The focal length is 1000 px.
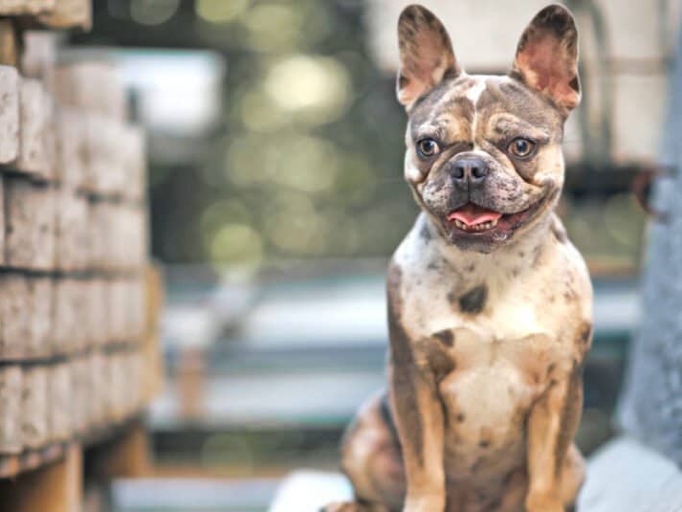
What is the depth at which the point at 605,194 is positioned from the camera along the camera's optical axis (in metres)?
4.22

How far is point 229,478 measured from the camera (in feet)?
14.2

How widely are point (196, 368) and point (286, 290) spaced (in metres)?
0.80

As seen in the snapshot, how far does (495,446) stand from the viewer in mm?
2214

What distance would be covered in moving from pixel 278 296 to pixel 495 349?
3154 millimetres

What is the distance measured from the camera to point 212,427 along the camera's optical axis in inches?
187

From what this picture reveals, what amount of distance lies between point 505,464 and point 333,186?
5864 mm

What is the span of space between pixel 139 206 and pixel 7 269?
1226 mm

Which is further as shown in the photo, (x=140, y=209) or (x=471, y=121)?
(x=140, y=209)

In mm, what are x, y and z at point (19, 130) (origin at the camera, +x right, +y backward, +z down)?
(-745, -2360, -291)

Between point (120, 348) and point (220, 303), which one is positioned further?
point (220, 303)

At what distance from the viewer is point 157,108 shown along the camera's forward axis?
5087 millimetres

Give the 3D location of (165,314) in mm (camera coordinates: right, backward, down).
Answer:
(-823, -4731, 273)

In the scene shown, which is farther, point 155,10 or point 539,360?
point 155,10

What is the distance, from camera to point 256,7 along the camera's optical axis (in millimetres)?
8016

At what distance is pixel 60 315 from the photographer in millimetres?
2771

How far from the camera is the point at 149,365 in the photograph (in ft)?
12.4

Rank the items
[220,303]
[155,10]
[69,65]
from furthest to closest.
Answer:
[155,10], [220,303], [69,65]

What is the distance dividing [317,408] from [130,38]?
364cm

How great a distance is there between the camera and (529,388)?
7.04 feet

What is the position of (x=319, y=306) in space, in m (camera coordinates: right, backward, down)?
(-0.11, -5.10, 0.26)

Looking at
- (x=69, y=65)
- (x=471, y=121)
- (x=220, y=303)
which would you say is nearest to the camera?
(x=471, y=121)

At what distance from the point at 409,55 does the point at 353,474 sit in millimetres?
1001
